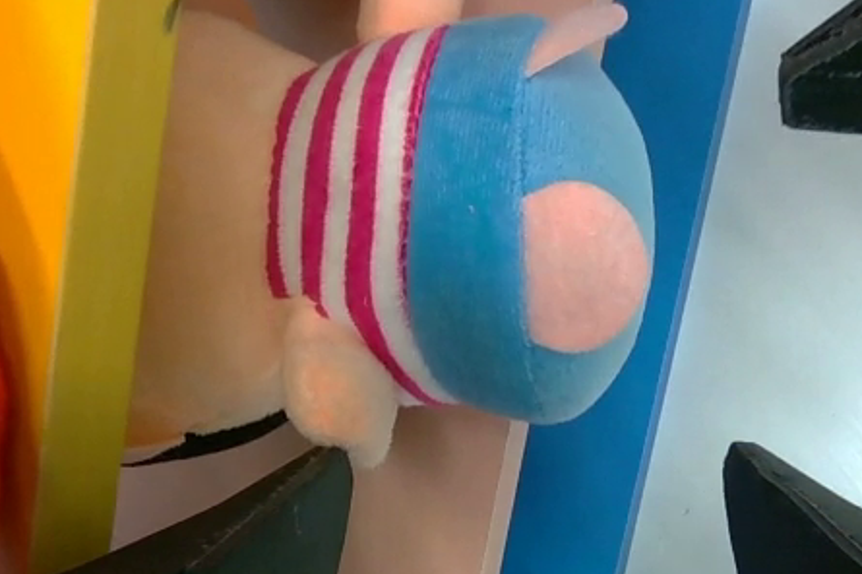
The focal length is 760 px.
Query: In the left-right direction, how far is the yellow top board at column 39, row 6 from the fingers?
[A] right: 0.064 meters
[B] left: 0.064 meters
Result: B
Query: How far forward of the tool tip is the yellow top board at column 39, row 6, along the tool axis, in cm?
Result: 1.6 centimeters.
